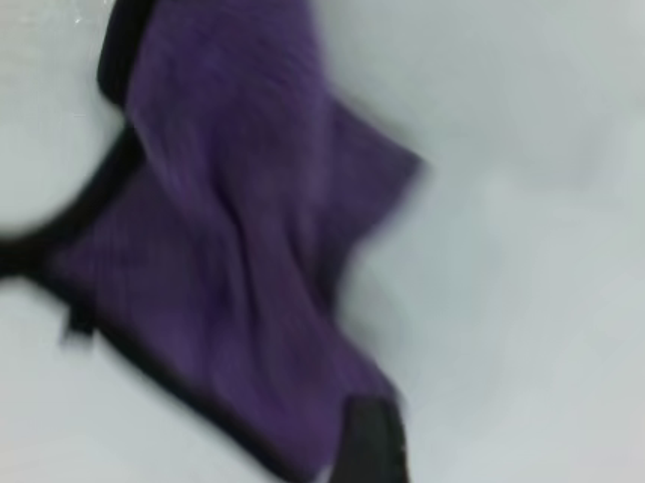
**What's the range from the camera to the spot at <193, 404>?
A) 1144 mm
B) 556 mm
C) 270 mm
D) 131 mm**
C

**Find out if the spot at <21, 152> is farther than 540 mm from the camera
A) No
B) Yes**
A

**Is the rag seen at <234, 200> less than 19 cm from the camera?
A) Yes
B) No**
B

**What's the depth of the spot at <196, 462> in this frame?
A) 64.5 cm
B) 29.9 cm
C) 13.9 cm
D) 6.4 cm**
B

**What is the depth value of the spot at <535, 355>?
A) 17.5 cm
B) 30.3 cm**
B

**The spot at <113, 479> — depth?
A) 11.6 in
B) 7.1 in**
A

